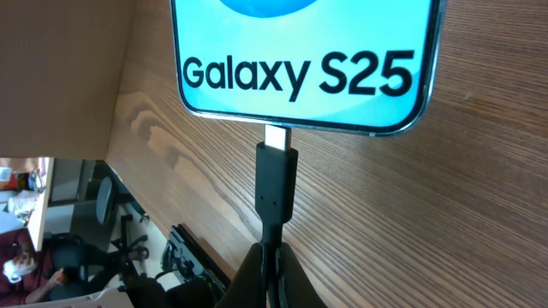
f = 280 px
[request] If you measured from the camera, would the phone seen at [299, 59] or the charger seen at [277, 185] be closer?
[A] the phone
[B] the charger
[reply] A
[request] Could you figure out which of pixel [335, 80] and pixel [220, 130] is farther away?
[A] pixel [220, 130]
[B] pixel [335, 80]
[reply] A
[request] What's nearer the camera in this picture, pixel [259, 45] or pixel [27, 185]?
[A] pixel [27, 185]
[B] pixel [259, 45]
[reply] B
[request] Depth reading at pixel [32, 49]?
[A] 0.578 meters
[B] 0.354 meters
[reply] A
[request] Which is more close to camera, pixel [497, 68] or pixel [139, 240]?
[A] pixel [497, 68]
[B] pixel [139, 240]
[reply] A
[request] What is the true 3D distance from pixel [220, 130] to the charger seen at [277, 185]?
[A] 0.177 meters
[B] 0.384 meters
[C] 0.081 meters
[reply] B
